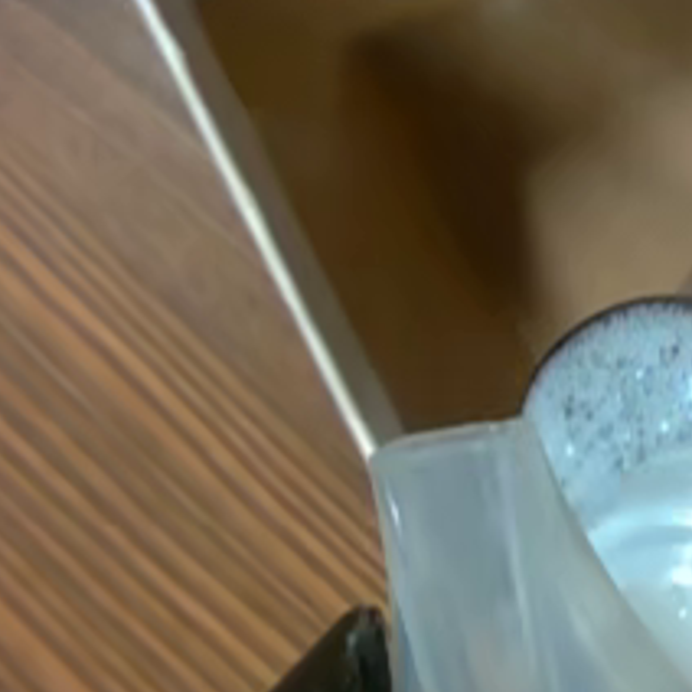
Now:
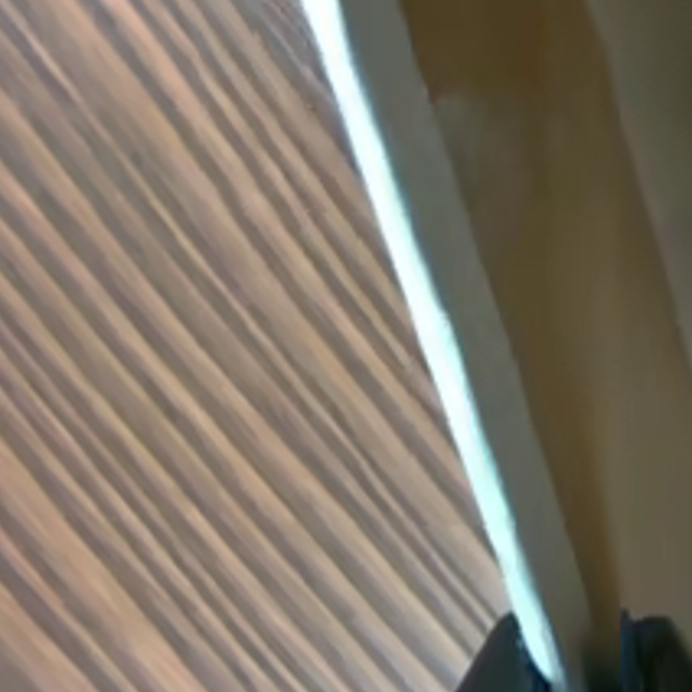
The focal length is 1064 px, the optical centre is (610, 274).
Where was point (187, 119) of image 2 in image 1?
[169, 409]
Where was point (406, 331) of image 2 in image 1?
[338, 522]
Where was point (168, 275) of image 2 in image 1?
[172, 521]
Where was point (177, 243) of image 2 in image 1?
[175, 496]
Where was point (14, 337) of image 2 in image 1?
[73, 592]
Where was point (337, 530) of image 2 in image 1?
hidden
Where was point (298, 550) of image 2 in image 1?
out of view
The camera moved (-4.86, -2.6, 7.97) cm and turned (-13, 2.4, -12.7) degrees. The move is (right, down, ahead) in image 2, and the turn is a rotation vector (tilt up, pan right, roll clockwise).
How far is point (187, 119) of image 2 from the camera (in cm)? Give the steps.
Same point in image 1: (169, 409)
Lens distortion: small
With the camera's turn undone = (169, 409) rotated by (13, -2.4, 12.7) degrees = (120, 60)
Shift in x = 120 − 187 = -67 px
Pixels from centre = 120 − 610 = -490 px
Depth = (focal length × move right − pixels from centre × move ahead) ÷ shift = (1064 × (-4.86) − (-490) × 7.97) ÷ (-67) = (-5171.04 − (-3905.3)) ÷ (-67) = -1265.74 ÷ (-67) = 18.9 cm
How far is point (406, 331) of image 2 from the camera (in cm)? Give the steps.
Same point in image 1: (338, 522)
Lens distortion: small
With the camera's turn undone = (338, 522) rotated by (13, -2.4, 12.7) degrees = (275, 210)
Shift in x = 275 − 406 = -131 px
Pixels from centre = 275 − 610 = -335 px
Depth = (focal length × move right − pixels from centre × move ahead) ÷ shift = (1064 × (-4.86) − (-335) × 7.97) ÷ (-131) = (-5171.04 − (-2669.95)) ÷ (-131) = -2501.09 ÷ (-131) = 19.1 cm
